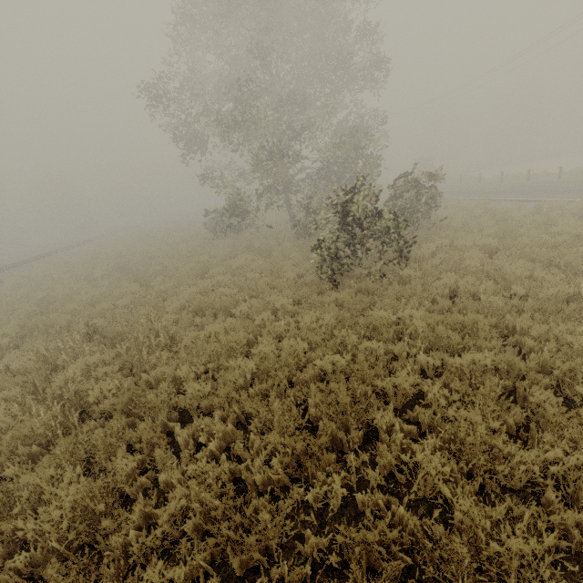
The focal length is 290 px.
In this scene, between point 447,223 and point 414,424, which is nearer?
point 414,424

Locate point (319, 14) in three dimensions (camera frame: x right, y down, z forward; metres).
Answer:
(1.79, -17.89, 18.80)

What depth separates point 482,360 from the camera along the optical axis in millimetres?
4559

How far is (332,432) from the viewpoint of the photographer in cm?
413

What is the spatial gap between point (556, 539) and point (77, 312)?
44.0 ft

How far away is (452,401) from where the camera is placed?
4.25 m

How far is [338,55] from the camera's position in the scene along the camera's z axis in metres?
16.8

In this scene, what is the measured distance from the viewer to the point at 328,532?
324 centimetres

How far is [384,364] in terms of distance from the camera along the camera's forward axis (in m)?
5.57

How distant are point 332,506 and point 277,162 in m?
16.5

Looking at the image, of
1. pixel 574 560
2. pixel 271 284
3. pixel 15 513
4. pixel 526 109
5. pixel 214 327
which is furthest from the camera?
pixel 526 109

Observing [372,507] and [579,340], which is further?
[579,340]

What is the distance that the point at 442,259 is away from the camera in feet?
34.0

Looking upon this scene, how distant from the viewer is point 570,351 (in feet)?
16.1

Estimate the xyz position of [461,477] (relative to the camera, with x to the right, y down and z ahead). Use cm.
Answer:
(202, 221, 346)

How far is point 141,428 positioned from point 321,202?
569 inches

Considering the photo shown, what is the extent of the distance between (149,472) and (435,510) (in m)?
3.72

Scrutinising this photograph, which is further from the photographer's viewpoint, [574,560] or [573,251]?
[573,251]

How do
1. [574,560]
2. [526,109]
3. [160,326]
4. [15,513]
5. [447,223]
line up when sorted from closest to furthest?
[574,560] → [15,513] → [160,326] → [447,223] → [526,109]

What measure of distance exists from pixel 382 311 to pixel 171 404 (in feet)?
15.5

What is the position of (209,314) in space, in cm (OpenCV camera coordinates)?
(-250, 71, 895)

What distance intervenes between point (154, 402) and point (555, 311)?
26.0ft
